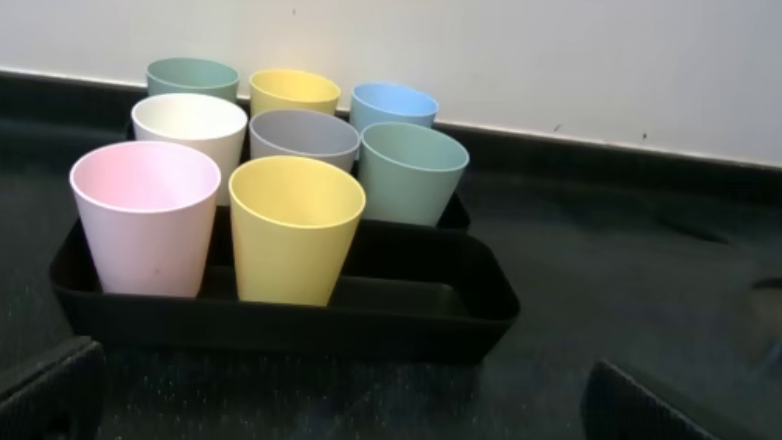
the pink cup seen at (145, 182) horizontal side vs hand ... left
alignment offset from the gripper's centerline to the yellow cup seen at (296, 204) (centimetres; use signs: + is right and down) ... (-3, 5)
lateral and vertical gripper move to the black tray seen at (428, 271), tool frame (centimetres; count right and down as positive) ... (6, 11)
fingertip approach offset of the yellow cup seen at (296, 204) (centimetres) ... 21
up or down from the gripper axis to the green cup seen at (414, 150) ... down
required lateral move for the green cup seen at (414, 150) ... right
